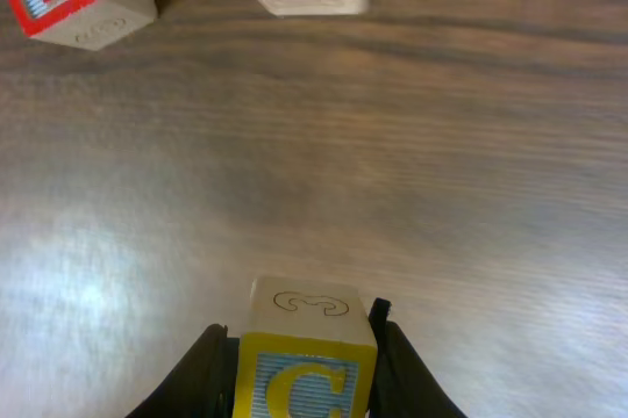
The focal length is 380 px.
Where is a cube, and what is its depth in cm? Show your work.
Pixel: (308, 344)
Endpoints: (239, 346), (375, 359)
Apparent span = √((375 − 239)² + (359 − 346)²) = 137 px
Actual span ≈ 2.8 cm
Depth = focal length × actual span / apparent span = 380 × 2.8 / 137 = 7.8 cm
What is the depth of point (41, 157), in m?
0.16
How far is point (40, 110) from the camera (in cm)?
15.3
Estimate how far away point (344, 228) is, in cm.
14.0
